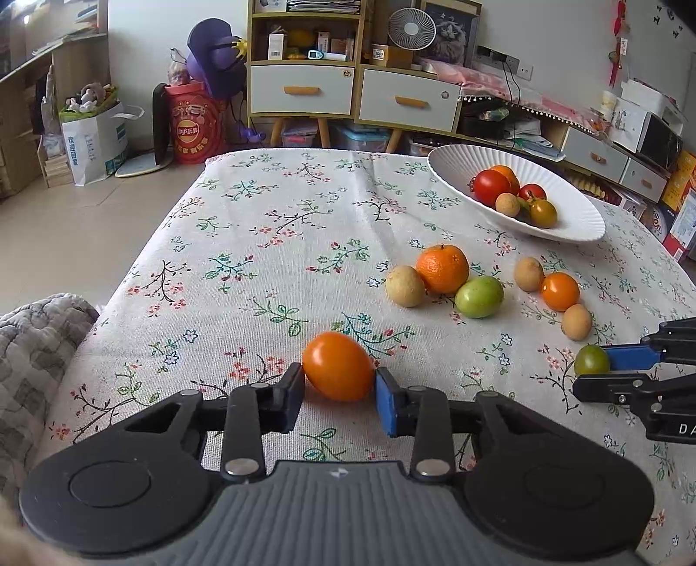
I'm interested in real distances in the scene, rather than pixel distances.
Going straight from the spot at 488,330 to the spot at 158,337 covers 0.212 m.
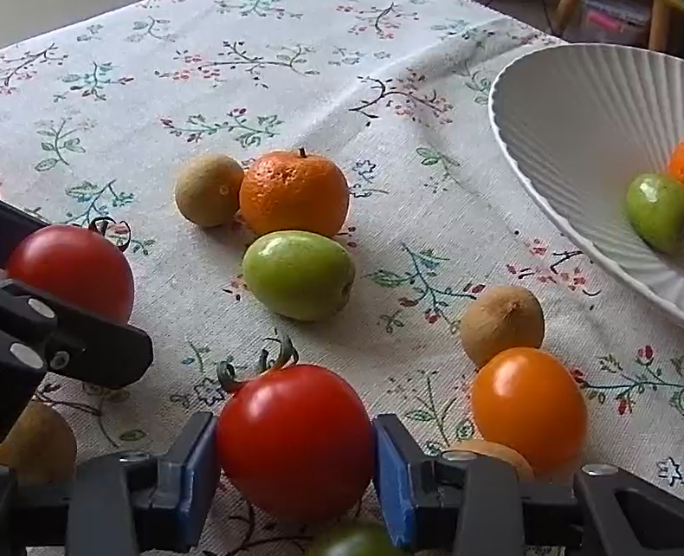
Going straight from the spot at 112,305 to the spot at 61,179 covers 0.100 m.
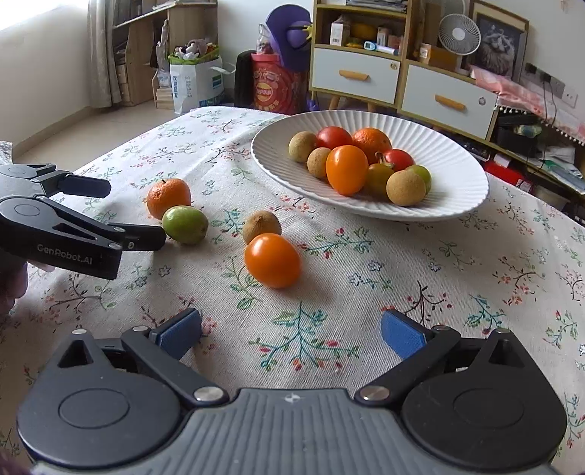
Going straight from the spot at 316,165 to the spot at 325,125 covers 0.103 m.
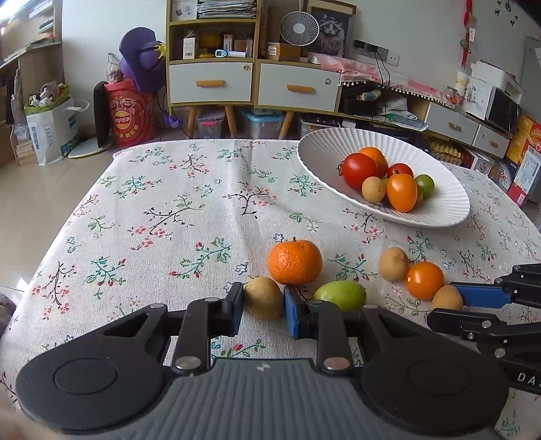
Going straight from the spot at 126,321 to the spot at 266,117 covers 1.179 m.
